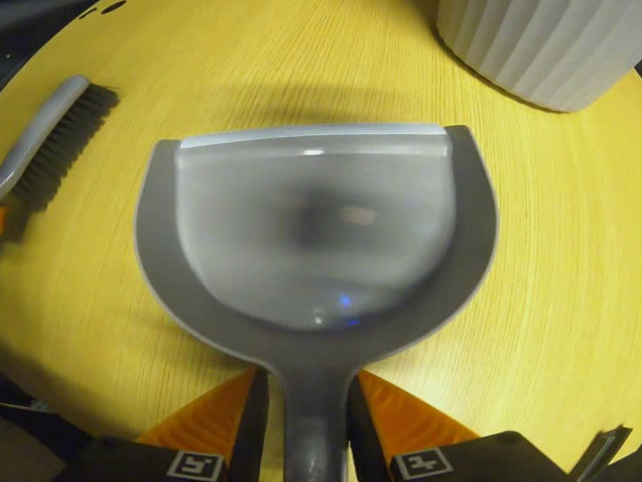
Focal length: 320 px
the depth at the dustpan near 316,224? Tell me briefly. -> Its depth is about 174 mm.
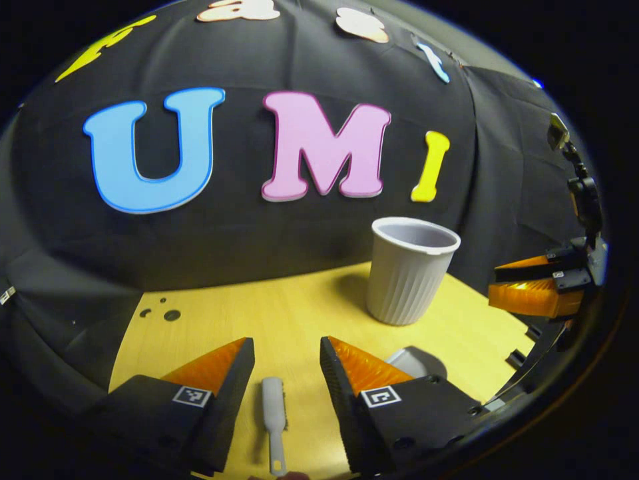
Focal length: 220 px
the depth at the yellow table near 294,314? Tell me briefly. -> Its depth is about 531 mm.
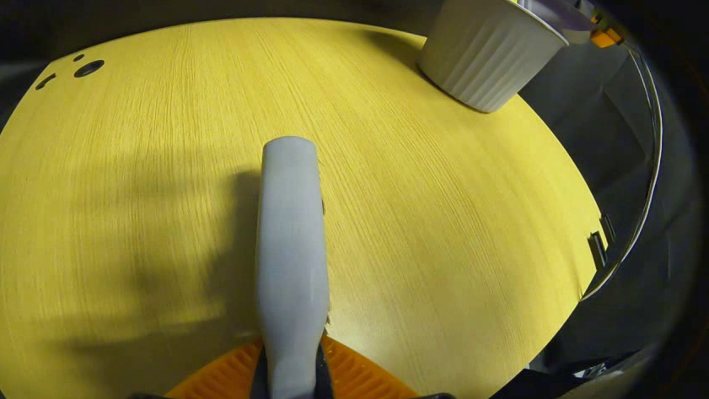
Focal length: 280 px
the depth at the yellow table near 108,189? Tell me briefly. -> Its depth is about 155 mm.
